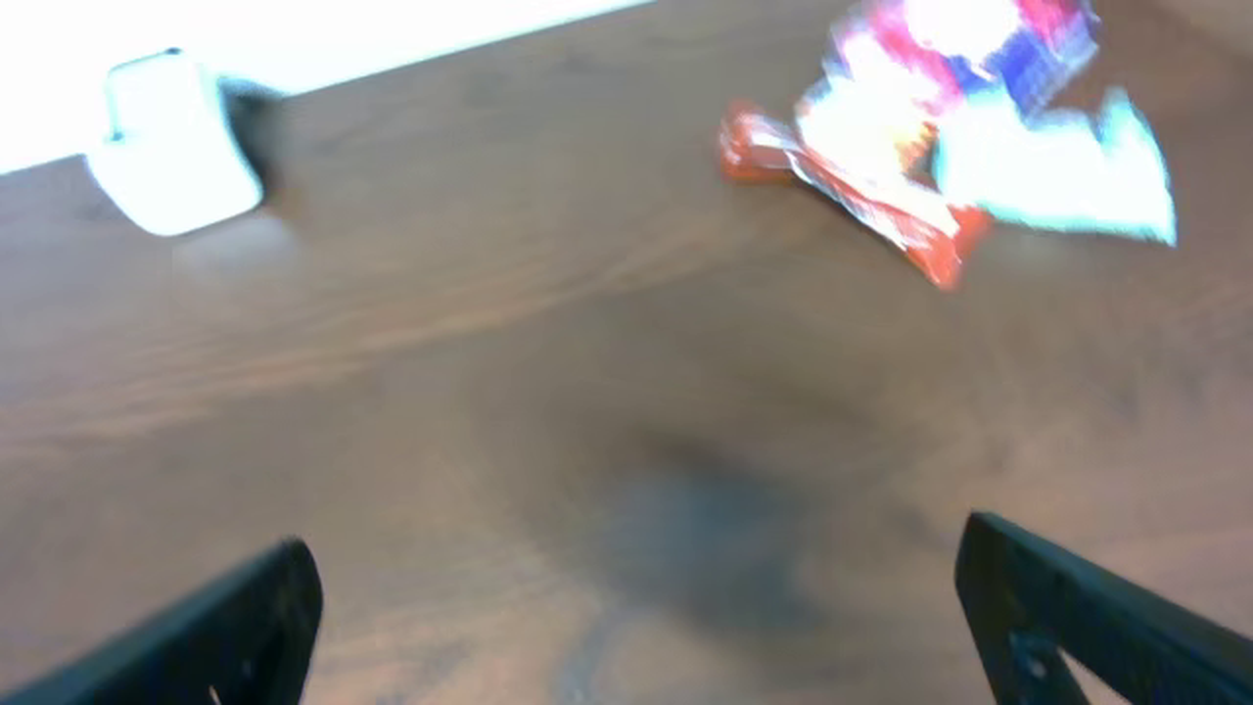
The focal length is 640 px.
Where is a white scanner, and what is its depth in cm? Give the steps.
Location: (171, 169)
Edges: (126, 64), (198, 227)
Size in the image = sqrt((198 - 126)**2 + (227 - 64)**2) = 178 px
Actual size ~ 12.8 cm
Depth = focal length * actual size / size in the image = 640 * 12.8 / 178 = 46.0 cm
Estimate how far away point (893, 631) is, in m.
0.271
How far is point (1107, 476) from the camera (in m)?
0.296
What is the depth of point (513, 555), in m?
0.311
